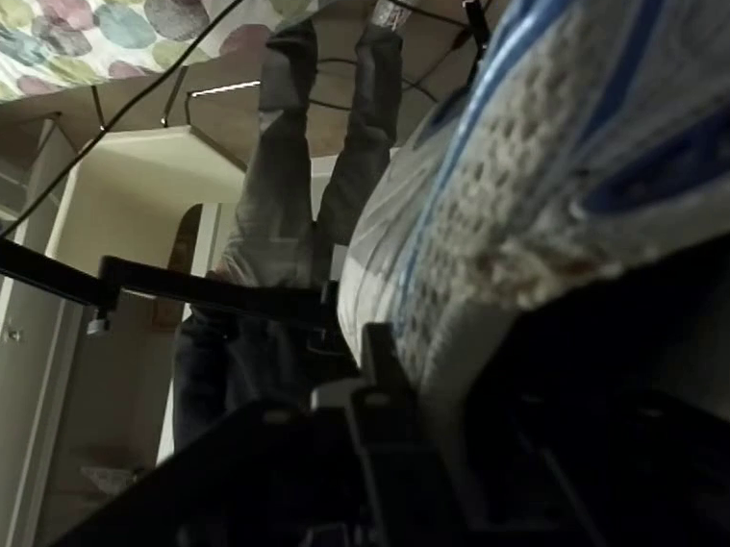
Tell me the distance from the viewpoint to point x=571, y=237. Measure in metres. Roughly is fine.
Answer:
0.1 m
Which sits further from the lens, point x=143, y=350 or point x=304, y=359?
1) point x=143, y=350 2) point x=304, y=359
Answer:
1
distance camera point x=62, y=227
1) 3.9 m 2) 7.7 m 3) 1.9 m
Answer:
3
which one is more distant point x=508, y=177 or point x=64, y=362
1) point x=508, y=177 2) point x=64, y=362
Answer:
2
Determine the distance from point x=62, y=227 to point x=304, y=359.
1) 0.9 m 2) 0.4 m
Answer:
1
